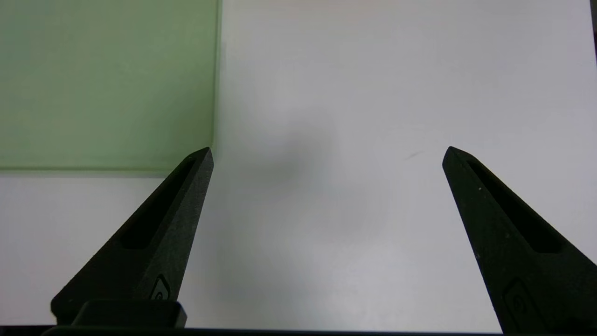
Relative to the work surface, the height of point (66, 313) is two hundred forty millimetres.
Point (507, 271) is two hundred twenty millimetres above the work surface.
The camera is three hundred one millimetres above the work surface.
